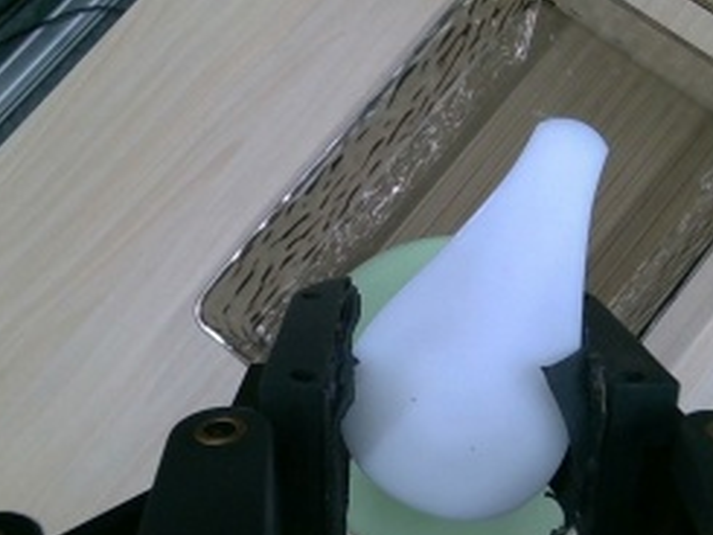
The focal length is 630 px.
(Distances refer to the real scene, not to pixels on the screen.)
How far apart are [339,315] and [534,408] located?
0.109 feet

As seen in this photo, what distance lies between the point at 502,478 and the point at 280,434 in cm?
3.3

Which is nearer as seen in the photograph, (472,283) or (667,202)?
(472,283)

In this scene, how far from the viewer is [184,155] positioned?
37.3cm

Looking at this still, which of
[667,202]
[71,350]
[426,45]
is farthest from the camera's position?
[71,350]

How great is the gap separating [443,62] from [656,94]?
0.125 m

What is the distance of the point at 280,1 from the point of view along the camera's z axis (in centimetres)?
38.8

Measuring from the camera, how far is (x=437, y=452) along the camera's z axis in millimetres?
89

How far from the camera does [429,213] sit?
34.5 cm

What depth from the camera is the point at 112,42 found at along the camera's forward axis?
396 millimetres

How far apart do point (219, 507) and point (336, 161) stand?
0.781 feet

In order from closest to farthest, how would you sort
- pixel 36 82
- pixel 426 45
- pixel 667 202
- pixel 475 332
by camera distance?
1. pixel 475 332
2. pixel 426 45
3. pixel 667 202
4. pixel 36 82

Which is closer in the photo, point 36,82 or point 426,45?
point 426,45

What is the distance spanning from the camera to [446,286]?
9.7cm

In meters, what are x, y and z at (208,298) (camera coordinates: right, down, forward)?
(-0.063, 0.013, 0.269)

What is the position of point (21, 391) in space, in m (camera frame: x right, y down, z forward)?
(-0.185, 0.069, 0.352)

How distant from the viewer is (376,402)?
93mm

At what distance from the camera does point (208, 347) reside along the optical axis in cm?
34.5

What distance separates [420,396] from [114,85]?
35.9 cm

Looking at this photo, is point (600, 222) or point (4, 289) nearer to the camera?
point (600, 222)

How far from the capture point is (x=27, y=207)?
0.377 metres

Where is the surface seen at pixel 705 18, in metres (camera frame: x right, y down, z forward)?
(0.196, -0.140, 0.351)

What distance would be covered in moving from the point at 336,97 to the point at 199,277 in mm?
129
